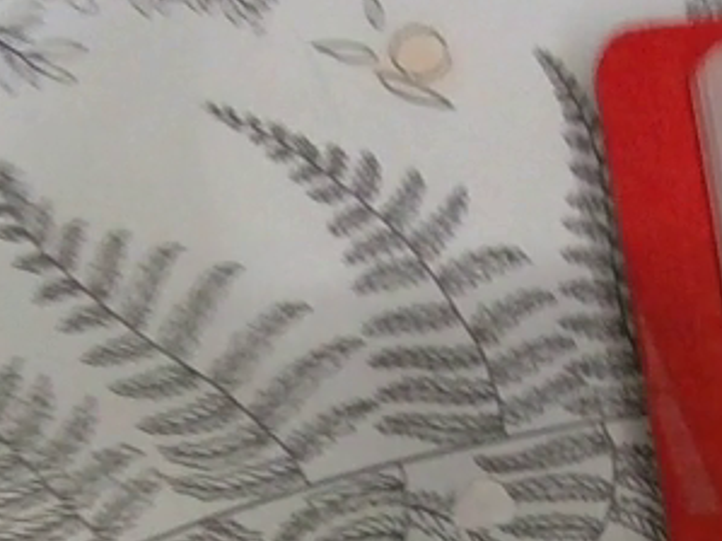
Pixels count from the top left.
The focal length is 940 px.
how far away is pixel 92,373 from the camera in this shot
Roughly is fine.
117 millimeters.
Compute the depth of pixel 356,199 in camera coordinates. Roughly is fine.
120 millimeters.
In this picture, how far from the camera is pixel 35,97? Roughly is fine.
125 millimeters.
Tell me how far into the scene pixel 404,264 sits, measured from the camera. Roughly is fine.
118 millimeters.
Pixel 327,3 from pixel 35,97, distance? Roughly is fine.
40 millimeters.
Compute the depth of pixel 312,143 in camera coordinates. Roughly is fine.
122 millimeters.
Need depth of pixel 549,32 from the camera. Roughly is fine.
124 millimeters.
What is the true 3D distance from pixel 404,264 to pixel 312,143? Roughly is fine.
20 millimeters.
